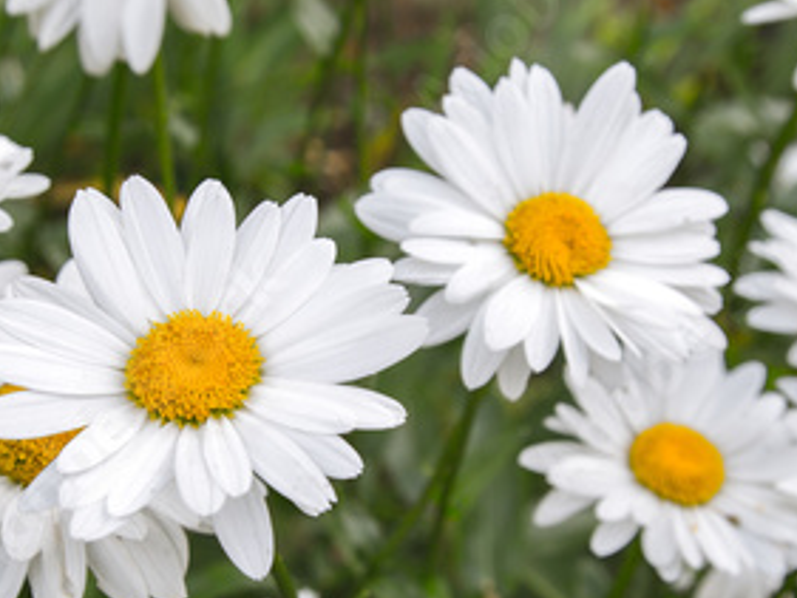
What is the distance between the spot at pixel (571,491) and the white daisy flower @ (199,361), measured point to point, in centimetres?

11.8 centimetres

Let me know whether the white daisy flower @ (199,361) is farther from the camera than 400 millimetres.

No

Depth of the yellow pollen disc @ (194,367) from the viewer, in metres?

0.323 metres

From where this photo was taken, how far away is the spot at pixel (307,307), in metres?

0.328 metres

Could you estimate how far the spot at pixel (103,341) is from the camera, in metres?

0.329 metres

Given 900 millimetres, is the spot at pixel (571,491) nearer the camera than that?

Yes

